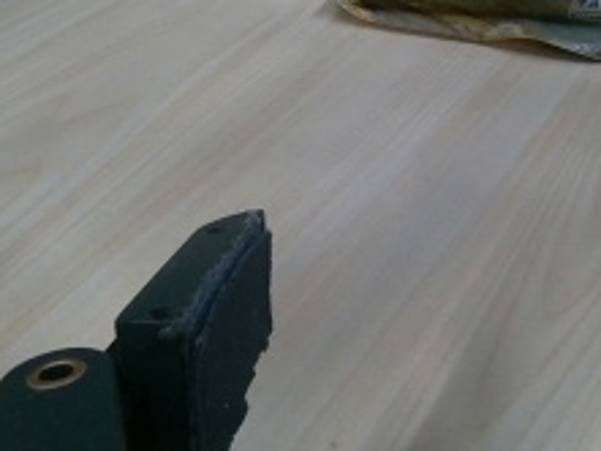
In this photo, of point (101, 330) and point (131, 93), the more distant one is point (131, 93).
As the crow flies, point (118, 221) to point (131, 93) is 5.9 cm.
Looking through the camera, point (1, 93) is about 24.3 cm away.
